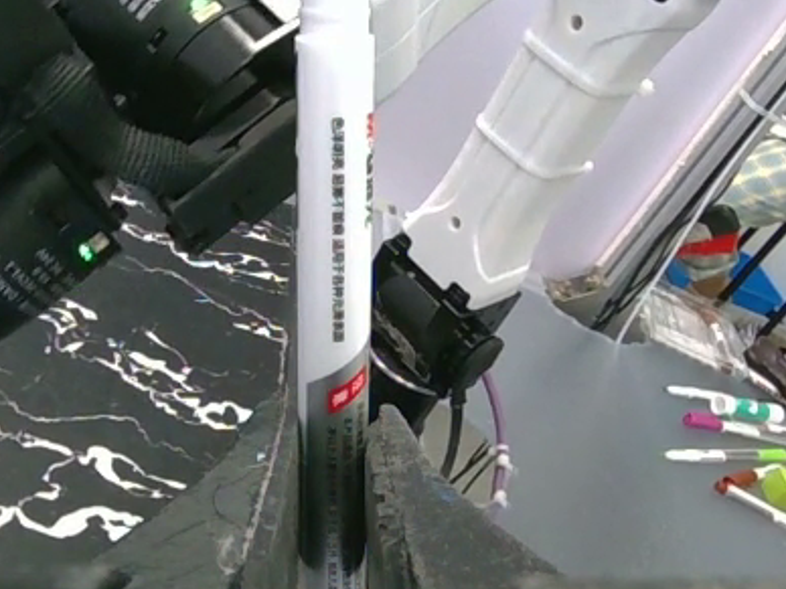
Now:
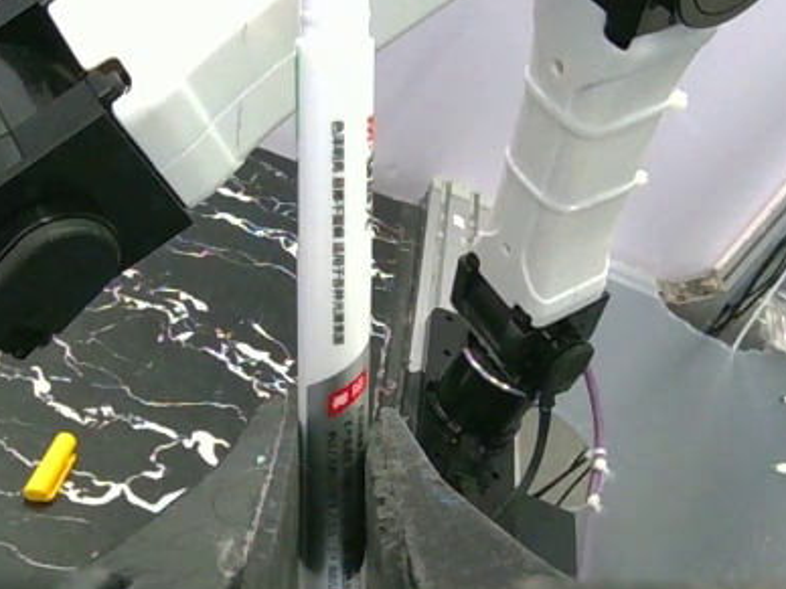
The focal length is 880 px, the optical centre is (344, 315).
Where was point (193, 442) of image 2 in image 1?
[89, 458]
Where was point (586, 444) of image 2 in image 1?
[487, 440]
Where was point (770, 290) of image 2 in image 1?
[649, 285]
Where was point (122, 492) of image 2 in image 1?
[14, 517]
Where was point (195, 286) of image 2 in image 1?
[82, 294]
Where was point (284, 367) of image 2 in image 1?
[182, 375]
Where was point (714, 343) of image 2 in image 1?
[599, 337]
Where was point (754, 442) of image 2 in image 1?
[643, 431]
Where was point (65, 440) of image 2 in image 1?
out of view
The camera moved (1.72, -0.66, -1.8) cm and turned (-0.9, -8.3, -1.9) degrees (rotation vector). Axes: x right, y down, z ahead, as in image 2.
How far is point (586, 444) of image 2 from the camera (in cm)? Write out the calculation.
Match in image 1: (487, 440)
Lens distortion: small
Corrected for the turn = (487, 440) rotated by (0.9, 8.3, 1.9) degrees = (617, 437)
Parallax in x = 617 - 586 = 31 px
Pixels from centre = 617 - 344 = 273 px
Depth = (focal length * move right - pixels from centre * move ahead) / parallax = (880 * 1.72 - 273 * (-1.8)) / 31 = (1513.6 - (-491.4)) / 31 = 2005 / 31 = 64.7 cm
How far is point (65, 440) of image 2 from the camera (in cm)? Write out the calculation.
Match in image 1: out of view, so can't triangulate
Estimated depth: about 46.8 cm
